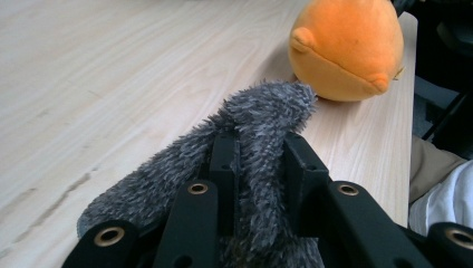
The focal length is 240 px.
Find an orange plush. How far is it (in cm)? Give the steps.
Position in the image: (347, 41)
Edge pixels: (289, 50), (402, 50)
Size in the image = 402 - 289 = 113 px
Physical size ≈ 11.4 cm
Distance = focal length * physical size / size in the image = 240 * 11.4 / 113 = 24.2 cm
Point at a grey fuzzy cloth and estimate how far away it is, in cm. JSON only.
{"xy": [268, 109], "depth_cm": 10.1}
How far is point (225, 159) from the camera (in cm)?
8.2
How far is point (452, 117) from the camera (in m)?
0.502
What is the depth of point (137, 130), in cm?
23.2
